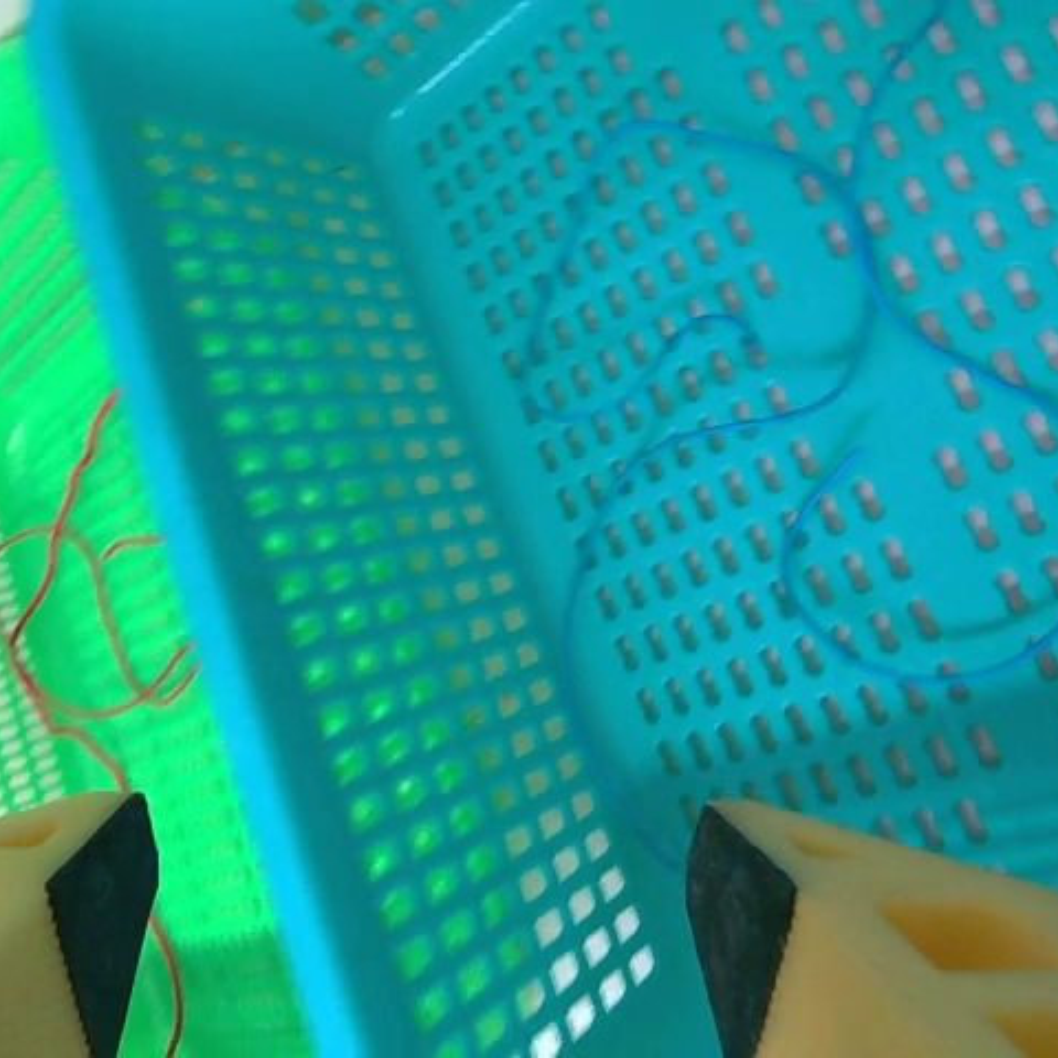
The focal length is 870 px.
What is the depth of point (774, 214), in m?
0.214
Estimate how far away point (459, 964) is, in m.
0.190
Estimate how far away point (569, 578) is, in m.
0.249
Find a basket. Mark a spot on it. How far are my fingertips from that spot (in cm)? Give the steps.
Where the fingertips would meet: pixel (422, 838), depth ≈ 9.4 cm
Basket: pixel (322, 192), depth ≈ 25.8 cm
Ahead = object depth - fingertip depth = 25.8 - 9.4 = 16.4 cm
Right of the fingertips ≈ -2.7 cm
Down from the fingertips ≈ -13.4 cm
Total distance = √(ahead² + right² + down²) = √(16.4² + (-2.7)² + (-13.4)²) = 21.3 cm
